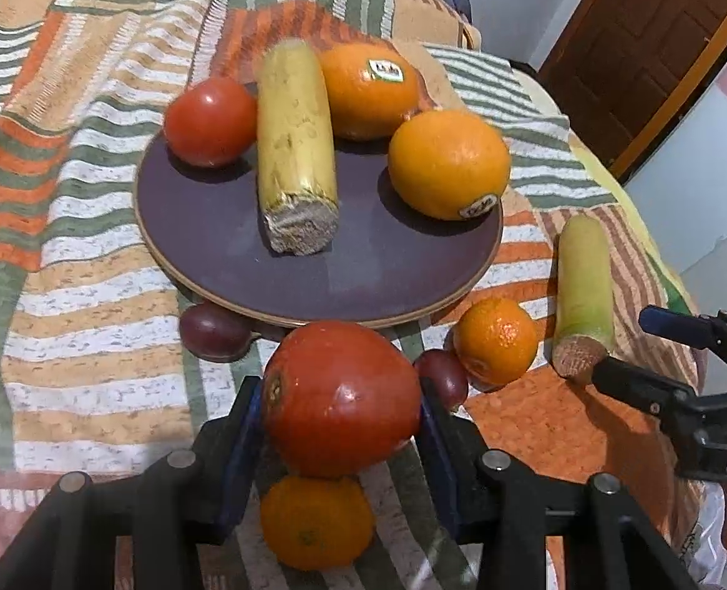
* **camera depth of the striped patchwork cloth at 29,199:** 5.9 in
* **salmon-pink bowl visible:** No
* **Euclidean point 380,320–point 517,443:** 3.2 in
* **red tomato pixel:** 341,395
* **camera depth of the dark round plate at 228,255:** 6.3 in
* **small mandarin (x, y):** 317,523
